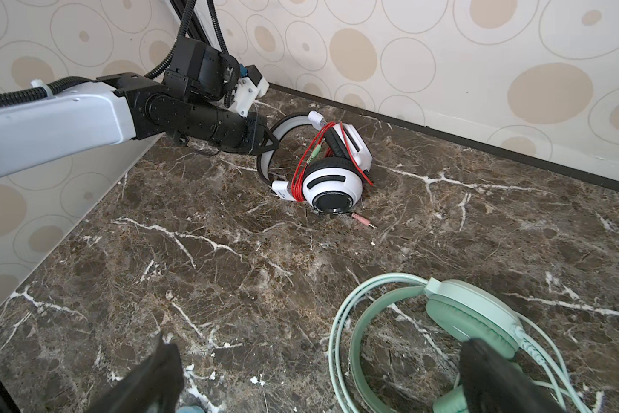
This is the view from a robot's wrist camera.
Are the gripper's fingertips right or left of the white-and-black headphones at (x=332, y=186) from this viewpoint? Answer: Left
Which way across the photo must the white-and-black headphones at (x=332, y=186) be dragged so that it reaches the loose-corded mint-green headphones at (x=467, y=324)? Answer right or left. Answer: Right
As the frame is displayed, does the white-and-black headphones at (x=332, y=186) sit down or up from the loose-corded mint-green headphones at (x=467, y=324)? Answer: Up
